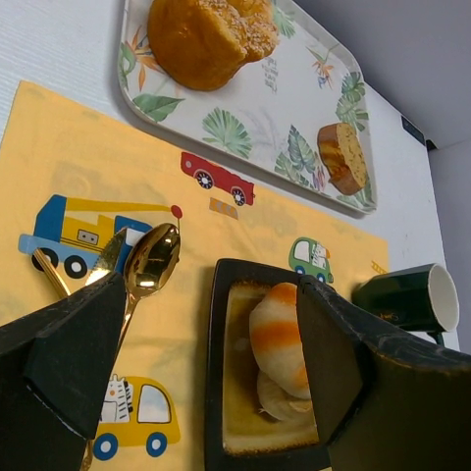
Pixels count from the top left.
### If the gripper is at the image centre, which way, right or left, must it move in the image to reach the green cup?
Right.

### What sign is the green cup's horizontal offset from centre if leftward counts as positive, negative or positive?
Negative.

